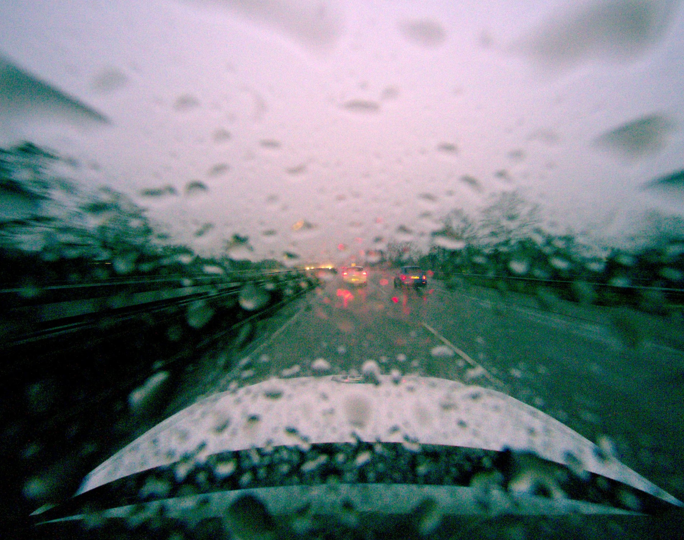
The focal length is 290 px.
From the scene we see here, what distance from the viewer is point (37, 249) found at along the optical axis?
19.7 m

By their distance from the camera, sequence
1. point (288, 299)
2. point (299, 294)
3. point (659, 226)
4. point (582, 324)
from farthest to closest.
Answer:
point (659, 226) → point (299, 294) → point (288, 299) → point (582, 324)

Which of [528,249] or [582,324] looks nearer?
[582,324]

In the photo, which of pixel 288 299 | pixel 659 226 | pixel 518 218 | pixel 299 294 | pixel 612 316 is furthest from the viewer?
pixel 659 226

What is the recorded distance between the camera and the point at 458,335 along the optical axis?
20.3 feet

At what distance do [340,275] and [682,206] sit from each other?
3100 centimetres

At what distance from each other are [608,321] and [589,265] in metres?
33.7

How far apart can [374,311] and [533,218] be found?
21599mm

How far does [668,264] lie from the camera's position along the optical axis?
82.4ft

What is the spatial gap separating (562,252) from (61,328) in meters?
44.1

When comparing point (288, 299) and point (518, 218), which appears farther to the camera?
point (518, 218)

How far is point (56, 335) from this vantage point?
367 cm

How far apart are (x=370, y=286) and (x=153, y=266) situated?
2338cm

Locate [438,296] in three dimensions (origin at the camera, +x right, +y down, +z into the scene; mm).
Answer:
(5553, 1488, 16645)

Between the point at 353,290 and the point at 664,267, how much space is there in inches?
1133

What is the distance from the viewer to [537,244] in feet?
75.0

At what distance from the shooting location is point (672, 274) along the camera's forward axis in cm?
2489

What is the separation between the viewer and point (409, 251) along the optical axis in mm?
16933

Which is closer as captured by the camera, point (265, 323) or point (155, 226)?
point (265, 323)

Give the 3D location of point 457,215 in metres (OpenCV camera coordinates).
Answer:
(13.44, -6.21, 33.50)

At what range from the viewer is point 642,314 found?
855 cm

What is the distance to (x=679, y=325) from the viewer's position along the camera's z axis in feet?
22.6

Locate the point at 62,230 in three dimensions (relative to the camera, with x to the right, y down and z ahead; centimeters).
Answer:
(-1981, -278, 2149)
